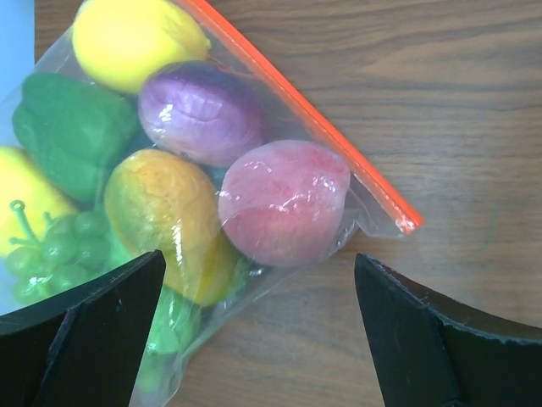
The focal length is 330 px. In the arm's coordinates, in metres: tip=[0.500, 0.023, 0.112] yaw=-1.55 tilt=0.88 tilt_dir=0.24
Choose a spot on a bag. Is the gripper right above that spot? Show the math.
Bag: pixel (155, 133)
Going straight down, the gripper lands at: (273, 252)
Offset right in the picture ~ -0.069 m
Offset up in the picture ~ 0.066 m
Picture right, in the arm's axes = (cos(yaw), sin(yaw)) = (cos(-1.55), sin(-1.55)) = (0.021, -1.000)
Picture up, in the arm's axes = (-sin(yaw), cos(yaw)) = (1.000, 0.021)
Move = offset right * picture right + offset up * picture up = -0.069 * (0.021, -1.000) + 0.066 * (1.000, 0.021) = (0.065, 0.070) m
Target = tip + move = (0.500, 0.023) + (0.065, 0.070) = (0.565, 0.093) m
Distance to move = sqrt(0.065**2 + 0.070**2) = 0.096 m
Lined up (within 0.02 m)? 0.096 >= 0.02, so no
